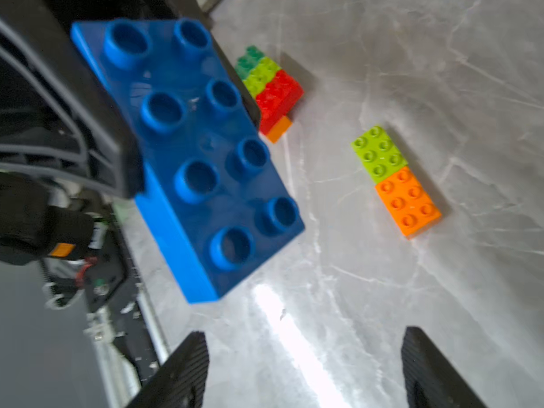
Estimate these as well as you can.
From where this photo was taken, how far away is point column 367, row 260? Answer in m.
0.261 m.
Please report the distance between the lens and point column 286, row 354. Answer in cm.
27.9 cm.
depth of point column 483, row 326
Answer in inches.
8.2 in.
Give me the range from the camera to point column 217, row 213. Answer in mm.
71 mm.
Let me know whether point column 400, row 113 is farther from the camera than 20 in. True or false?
False.
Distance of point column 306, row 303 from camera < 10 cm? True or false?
False.
